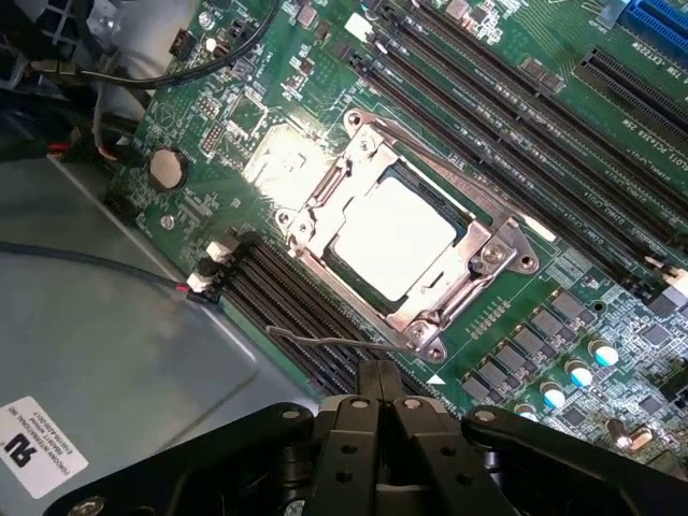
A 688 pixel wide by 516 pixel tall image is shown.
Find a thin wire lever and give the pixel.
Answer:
(324, 341)

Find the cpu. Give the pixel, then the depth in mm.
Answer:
(392, 237), 180 mm

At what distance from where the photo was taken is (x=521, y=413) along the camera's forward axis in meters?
0.176

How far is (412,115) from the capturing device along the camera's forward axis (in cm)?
17.5

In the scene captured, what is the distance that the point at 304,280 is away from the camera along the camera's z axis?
20.4cm

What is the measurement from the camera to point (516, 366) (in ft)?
0.569

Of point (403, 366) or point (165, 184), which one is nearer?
point (403, 366)

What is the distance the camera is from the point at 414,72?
17.0cm

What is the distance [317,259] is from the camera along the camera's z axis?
7.77 inches

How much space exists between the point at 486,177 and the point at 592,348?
79 millimetres

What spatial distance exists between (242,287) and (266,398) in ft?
0.182

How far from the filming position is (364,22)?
0.159 meters

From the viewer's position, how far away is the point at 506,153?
163 mm

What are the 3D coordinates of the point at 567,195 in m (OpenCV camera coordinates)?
(0.085, -0.026, 0.161)

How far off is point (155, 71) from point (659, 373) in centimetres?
27.8

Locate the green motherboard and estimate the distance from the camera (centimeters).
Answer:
(559,141), 15.8 centimeters

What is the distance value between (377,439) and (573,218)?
119 mm

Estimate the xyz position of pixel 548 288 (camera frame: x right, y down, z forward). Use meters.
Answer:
(0.083, 0.010, 0.170)

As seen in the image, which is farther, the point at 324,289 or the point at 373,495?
the point at 324,289

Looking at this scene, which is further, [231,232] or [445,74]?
[231,232]
